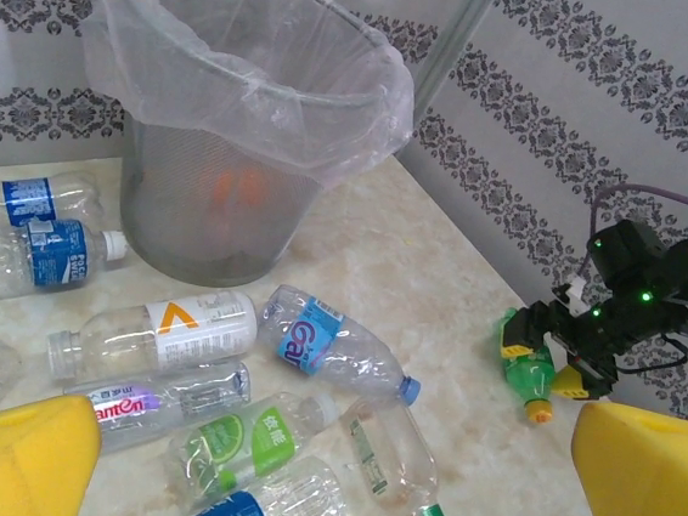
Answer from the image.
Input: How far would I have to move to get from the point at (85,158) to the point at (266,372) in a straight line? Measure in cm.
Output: 36.6 centimeters
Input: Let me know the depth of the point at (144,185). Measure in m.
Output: 0.472 meters
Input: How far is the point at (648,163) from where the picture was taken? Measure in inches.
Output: 25.9 inches
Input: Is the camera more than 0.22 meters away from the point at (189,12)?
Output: yep
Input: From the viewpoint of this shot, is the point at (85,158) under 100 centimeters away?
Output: yep
